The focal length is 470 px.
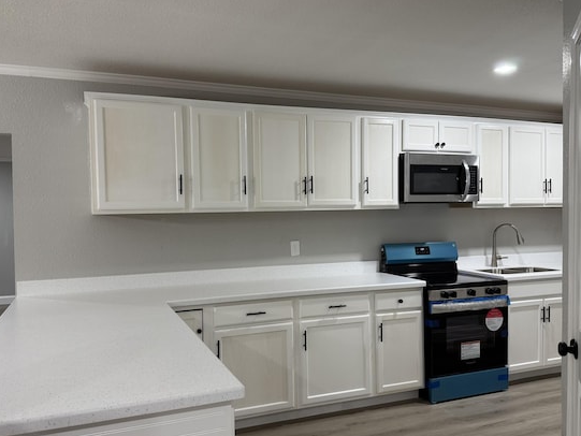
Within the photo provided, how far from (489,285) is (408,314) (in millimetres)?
716

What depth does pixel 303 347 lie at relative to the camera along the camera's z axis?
10.4 ft

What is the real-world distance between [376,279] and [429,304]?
42 cm

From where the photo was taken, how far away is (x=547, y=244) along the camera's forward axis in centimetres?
477

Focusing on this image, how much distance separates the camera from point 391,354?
3.42 meters

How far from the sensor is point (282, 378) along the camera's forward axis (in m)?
3.11

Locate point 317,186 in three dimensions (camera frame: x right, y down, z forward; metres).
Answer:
(0.20, -0.23, 3.48)

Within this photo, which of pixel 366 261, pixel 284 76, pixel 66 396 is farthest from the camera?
pixel 366 261

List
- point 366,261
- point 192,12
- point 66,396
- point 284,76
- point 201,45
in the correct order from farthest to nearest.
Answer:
point 366,261, point 284,76, point 201,45, point 192,12, point 66,396

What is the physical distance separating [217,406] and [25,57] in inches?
97.5

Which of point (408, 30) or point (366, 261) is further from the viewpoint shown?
point (366, 261)

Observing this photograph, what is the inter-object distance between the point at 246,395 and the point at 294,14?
7.37 ft

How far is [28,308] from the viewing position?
8.59 ft

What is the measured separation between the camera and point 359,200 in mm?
3627

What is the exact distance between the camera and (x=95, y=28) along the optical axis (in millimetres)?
2366

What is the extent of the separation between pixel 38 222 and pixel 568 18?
10.1 ft

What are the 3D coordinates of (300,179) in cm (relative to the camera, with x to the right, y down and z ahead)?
(7, -28, 343)

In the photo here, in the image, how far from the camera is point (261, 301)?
3053 mm

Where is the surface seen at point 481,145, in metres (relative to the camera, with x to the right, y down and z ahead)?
(1.61, -0.61, 4.01)

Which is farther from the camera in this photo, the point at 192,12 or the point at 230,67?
the point at 230,67

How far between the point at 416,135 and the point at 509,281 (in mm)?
1370

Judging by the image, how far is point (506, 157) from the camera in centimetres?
411
